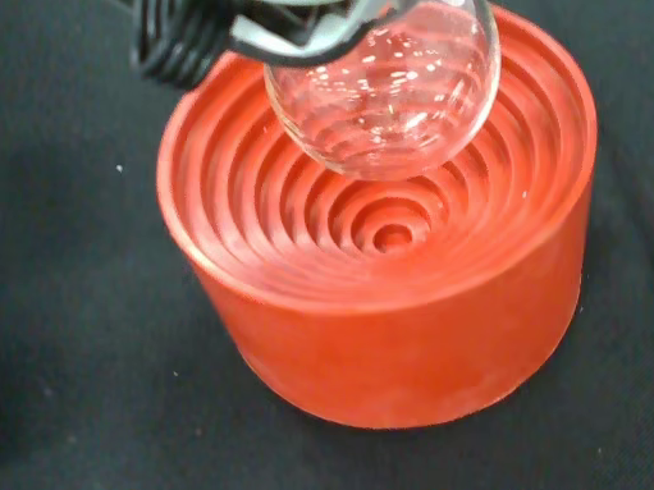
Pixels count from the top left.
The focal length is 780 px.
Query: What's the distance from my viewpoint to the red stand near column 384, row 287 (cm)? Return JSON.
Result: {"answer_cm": 15.3}
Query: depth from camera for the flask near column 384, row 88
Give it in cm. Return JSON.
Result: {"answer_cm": 14.9}
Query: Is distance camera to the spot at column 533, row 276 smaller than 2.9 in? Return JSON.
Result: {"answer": false}
